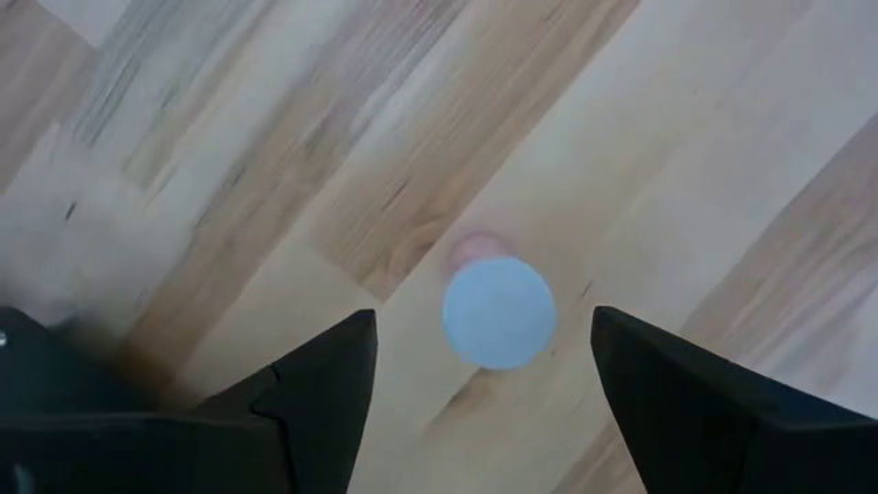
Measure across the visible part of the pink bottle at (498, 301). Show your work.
Real span ≈ 2.6 cm
Opposite edges: (443, 301), (553, 301)
Apparent span = 553 - 443 = 110 px
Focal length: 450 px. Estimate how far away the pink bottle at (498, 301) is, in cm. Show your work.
Depth = focal length * real span / apparent span = 450 * 2.6 / 110 = 10.6 cm
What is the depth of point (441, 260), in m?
0.165
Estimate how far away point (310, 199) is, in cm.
16.2
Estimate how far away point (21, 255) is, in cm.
16.7
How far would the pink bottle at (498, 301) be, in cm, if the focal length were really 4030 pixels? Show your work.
Depth = focal length * real span / apparent span = 4030 * 2.6 / 110 = 95.3 cm
